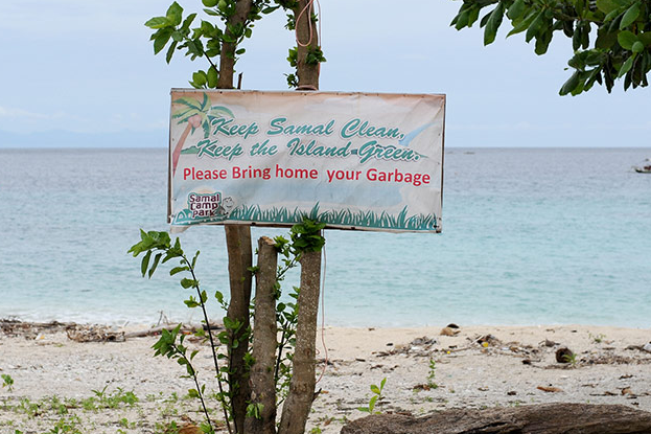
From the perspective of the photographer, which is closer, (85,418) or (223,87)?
(223,87)

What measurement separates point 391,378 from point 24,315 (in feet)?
29.6

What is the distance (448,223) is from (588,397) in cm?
2882

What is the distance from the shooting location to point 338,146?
4774 millimetres

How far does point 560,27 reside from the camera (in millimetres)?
5917

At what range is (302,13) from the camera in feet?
15.7

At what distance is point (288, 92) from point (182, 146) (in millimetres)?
687

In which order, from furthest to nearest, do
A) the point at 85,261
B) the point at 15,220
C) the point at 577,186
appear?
1. the point at 577,186
2. the point at 15,220
3. the point at 85,261

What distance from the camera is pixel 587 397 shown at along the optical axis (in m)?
7.45

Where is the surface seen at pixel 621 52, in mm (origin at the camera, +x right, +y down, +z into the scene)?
(2077, -1155, 5960)

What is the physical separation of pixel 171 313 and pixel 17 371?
6.45 metres

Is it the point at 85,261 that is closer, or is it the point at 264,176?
the point at 264,176

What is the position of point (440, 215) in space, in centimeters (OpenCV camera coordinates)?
(65, -1, 479)

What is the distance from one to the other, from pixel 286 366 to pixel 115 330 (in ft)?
24.6

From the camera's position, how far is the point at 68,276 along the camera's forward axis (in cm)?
1966

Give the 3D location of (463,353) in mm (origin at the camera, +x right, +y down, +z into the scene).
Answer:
(1561, 1549, 9696)

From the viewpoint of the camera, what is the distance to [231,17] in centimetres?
480

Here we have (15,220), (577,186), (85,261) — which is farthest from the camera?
(577,186)

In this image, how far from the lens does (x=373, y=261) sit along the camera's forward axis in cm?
2292

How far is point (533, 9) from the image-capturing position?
5290mm

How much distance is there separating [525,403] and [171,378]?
351 centimetres

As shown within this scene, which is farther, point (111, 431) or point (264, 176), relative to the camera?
point (111, 431)

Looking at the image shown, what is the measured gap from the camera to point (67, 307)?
15826mm
